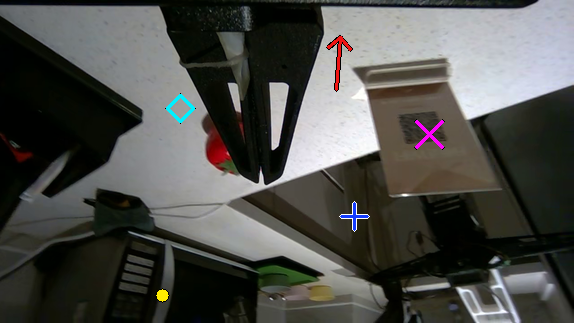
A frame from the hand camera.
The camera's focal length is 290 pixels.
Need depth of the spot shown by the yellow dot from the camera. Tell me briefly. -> 66.7cm, roughly.
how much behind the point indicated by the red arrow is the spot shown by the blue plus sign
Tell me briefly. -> 116.8cm behind.
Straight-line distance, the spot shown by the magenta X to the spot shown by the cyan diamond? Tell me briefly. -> ~32.0cm
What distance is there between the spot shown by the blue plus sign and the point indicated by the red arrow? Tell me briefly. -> Around 127.3cm.
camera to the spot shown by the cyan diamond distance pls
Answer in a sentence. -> The camera is 40.8cm from the spot shown by the cyan diamond.
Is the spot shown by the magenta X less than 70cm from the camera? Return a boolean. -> True
